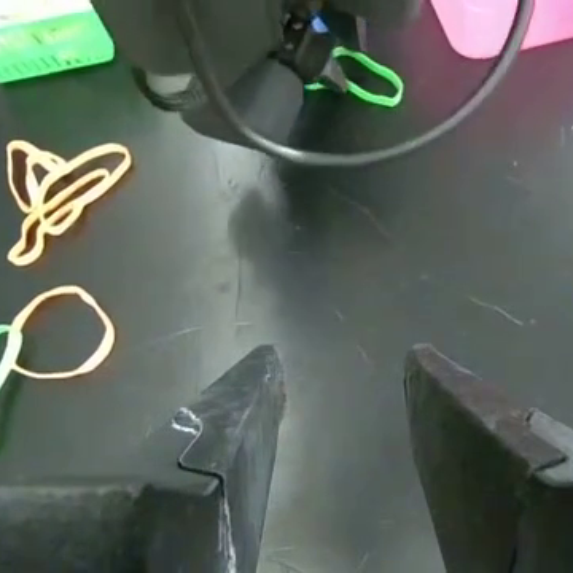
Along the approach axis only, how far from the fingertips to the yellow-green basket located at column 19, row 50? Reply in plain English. 11.2 inches forward.
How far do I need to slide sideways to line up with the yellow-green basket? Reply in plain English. That's 7.9 inches to the left.
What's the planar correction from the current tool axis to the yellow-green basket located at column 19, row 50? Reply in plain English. Move the gripper 7.9 inches to the left and 3.2 inches up.
